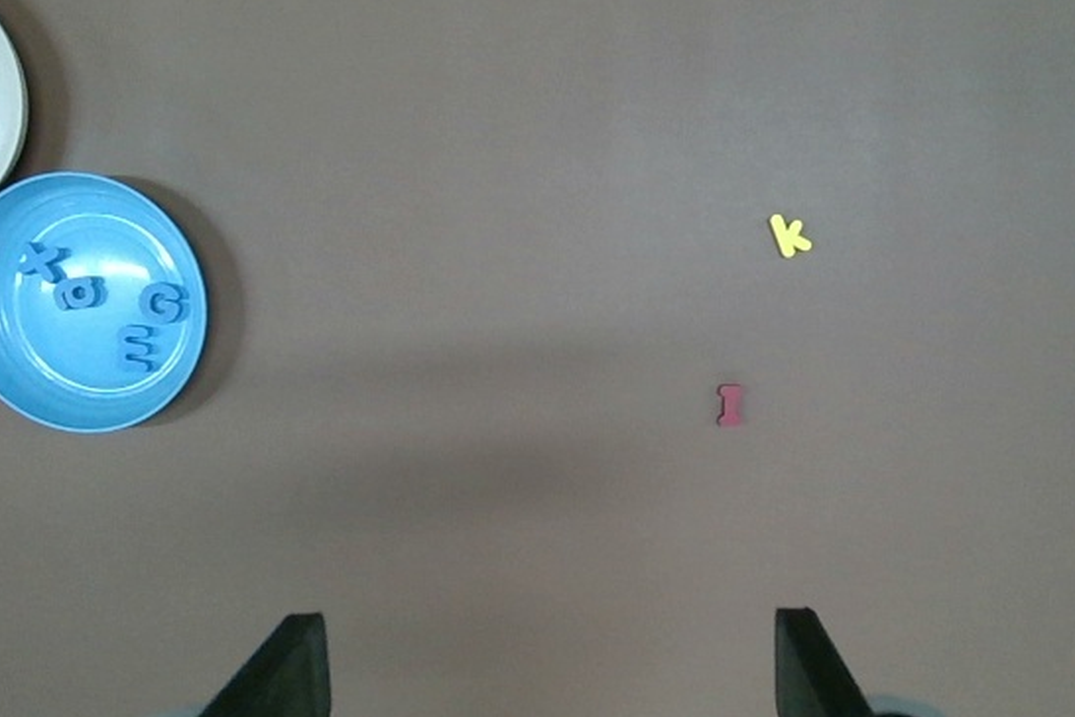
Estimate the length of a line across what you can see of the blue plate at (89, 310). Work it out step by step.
True span ~ 19.7 cm
Edges: (87, 174), (87, 432)
Span in the image = 432 - 174 = 258 px
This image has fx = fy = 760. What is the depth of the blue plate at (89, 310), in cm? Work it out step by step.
Distance from the camera = focal length * true span / span in the image = 760 * 19.7 / 258 = 58.0 cm
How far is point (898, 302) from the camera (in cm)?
57.2
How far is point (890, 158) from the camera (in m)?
0.560
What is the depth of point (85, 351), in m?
0.595
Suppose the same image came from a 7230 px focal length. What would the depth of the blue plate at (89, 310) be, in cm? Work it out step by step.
Distance from the camera = focal length * true span / span in the image = 7230 * 19.7 / 258 = 552.1 cm
